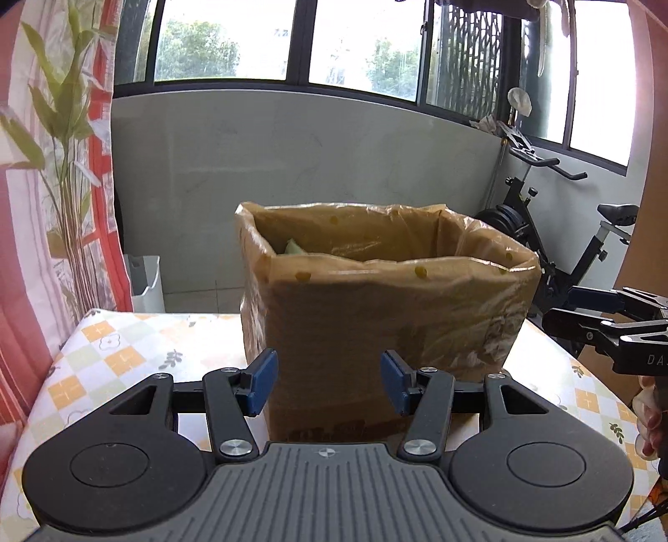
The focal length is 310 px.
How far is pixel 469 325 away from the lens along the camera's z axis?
0.266 metres

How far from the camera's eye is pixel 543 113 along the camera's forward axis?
1.447m

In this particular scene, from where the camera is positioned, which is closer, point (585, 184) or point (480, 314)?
point (480, 314)

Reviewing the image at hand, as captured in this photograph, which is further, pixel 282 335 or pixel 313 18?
pixel 313 18

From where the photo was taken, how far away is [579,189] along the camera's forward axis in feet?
3.999

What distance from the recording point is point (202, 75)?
3.750ft

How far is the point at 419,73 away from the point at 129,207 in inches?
66.98

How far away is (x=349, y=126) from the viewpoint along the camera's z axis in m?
1.366

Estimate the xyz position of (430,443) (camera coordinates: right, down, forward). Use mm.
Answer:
(23, 36, 61)

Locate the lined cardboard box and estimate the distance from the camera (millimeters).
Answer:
[388,300], 222 millimeters

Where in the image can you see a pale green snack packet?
[293,247]

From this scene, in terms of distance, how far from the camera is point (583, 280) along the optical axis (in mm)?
1191

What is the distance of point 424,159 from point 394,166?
0.646 ft

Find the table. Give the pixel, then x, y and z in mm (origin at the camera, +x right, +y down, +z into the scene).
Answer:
(125, 346), at (-314, 100, 405)

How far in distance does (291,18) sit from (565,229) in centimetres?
182.5

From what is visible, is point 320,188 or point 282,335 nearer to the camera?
point 282,335

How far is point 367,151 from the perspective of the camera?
57.47 inches

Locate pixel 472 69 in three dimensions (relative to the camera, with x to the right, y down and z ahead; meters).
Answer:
(0.983, -1.452, 1.590)

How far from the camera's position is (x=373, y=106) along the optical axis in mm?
1351

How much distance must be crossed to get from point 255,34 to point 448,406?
65.38 inches
